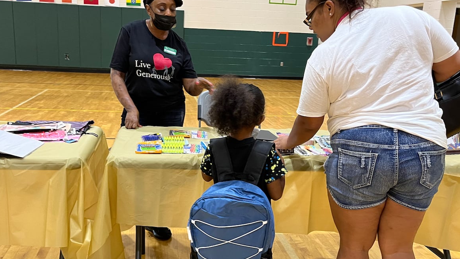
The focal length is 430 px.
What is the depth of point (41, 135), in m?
2.076
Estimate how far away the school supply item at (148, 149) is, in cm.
198.3
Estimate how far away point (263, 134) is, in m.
2.180
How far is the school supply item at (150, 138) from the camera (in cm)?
217.2
